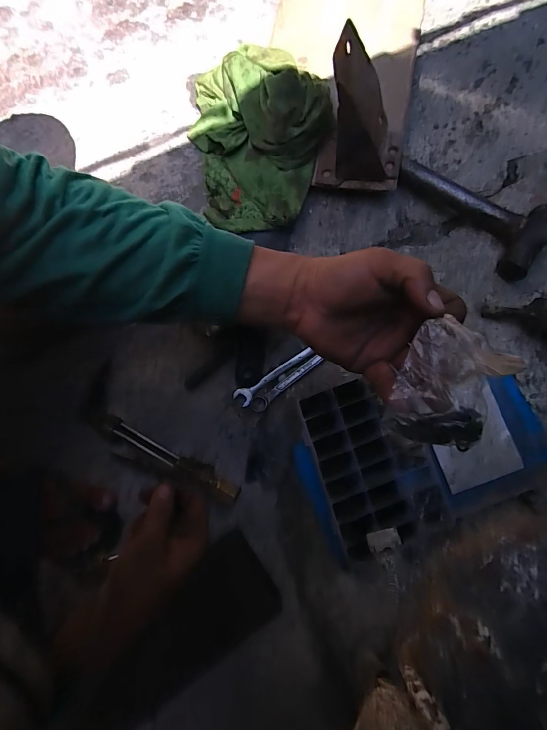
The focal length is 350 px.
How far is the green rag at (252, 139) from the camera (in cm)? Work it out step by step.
Edge pixels: (251, 44), (251, 232)
Real span ~ 30.2 cm
Span in the image = 232 - 44 = 188 px
Distance = focal length * real span / span in the image = 350 * 30.2 / 188 = 56.2 cm
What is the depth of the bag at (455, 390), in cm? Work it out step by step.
Edge pixels: (478, 333), (412, 442)
Real span ~ 8.3 cm
Span in the image = sqrt((478 - 412)**2 + (442 - 333)**2) = 127 px
Distance = focal length * real span / span in the image = 350 * 8.3 / 127 = 22.9 cm
